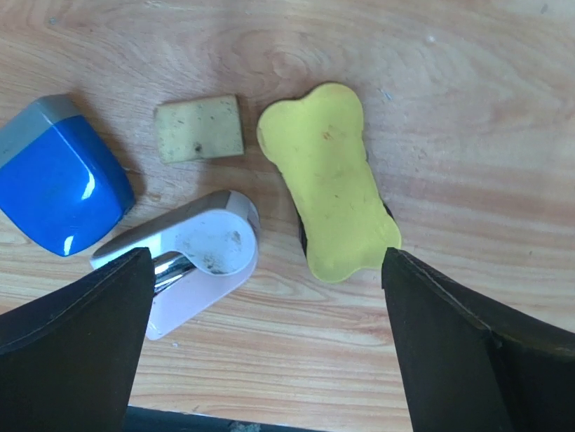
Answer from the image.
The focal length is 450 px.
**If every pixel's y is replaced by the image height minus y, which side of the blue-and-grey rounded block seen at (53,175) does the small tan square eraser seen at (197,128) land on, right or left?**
right

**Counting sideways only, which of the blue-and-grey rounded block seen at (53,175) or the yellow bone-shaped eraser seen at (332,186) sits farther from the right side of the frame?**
the blue-and-grey rounded block

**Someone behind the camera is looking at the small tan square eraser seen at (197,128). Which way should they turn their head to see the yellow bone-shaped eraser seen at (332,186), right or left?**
right

